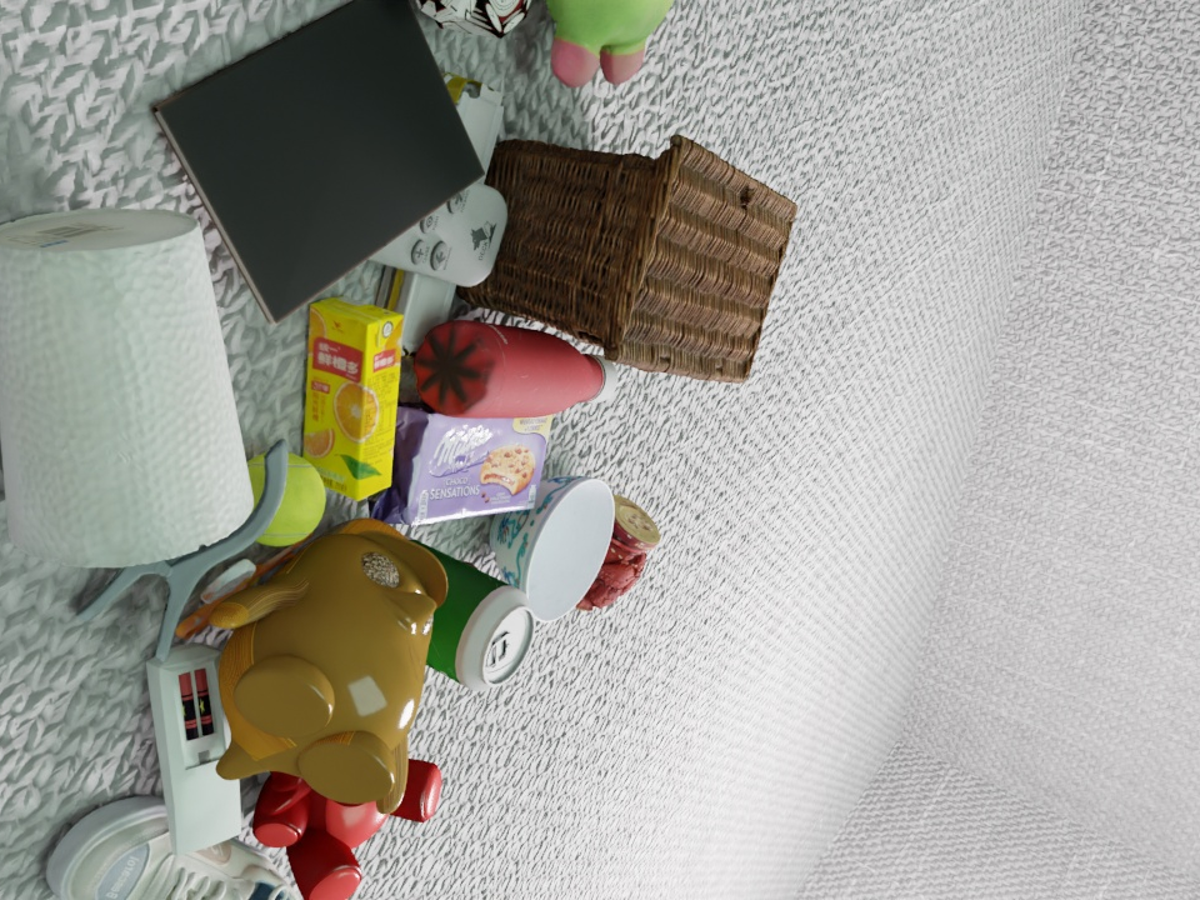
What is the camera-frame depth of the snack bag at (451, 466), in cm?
95.4
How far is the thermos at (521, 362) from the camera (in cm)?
93.4
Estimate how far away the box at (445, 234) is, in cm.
85.3
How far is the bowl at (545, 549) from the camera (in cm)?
109.2
